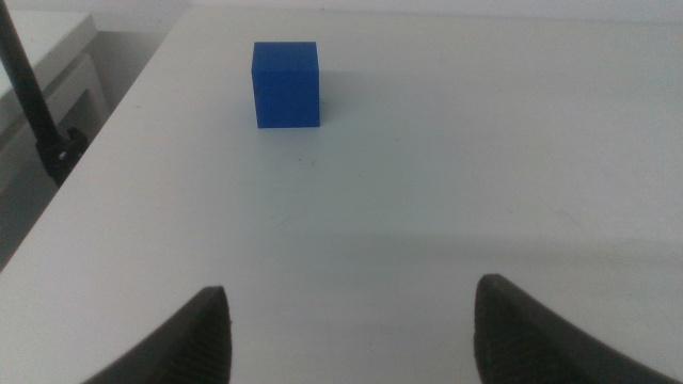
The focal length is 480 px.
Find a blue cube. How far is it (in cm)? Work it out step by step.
Position in the image: (286, 83)
Opposite edges: (285, 42), (285, 127)
Span in the image = 127 - 42 = 85 px
Real span ≈ 6.9 cm
Depth = focal length * real span / span in the image = 480 * 6.9 / 85 = 39.0 cm
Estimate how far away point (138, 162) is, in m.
0.353
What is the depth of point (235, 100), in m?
0.425
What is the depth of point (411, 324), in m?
0.252
